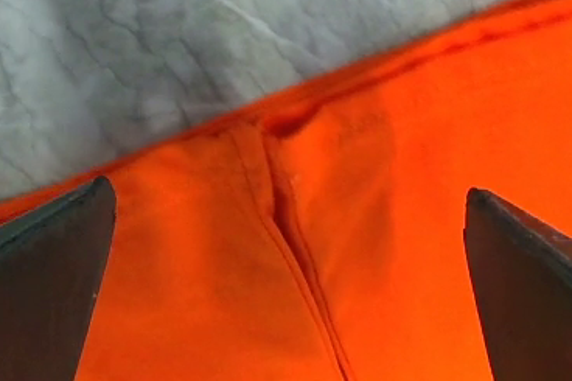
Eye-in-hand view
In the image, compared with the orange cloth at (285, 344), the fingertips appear higher.
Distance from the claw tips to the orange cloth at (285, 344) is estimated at 8.6cm.
